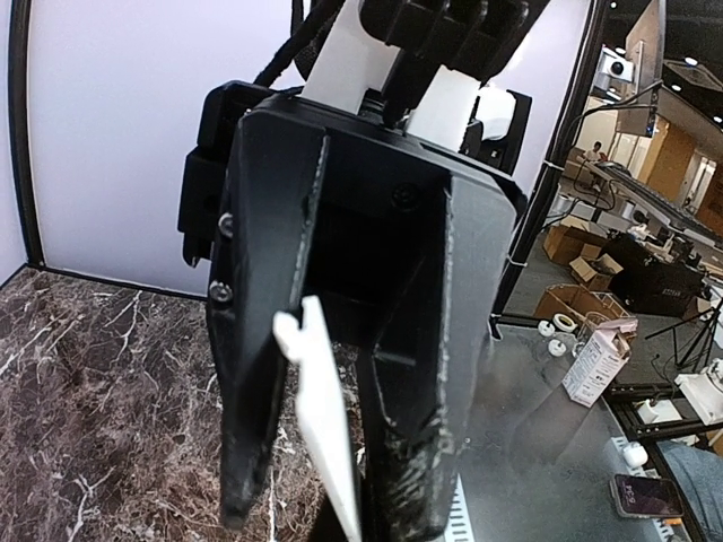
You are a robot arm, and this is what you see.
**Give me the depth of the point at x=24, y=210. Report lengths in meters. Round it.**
The depth is 0.61 meters.

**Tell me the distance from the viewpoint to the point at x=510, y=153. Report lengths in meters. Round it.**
0.41 meters from the camera.

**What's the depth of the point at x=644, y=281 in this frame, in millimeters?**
I'd estimate 2694 millimeters.

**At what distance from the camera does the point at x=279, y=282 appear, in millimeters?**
Roughly 63 millimeters.

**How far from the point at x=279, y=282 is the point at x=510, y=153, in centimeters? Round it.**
Just about 42 centimeters.

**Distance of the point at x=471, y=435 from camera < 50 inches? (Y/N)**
Y

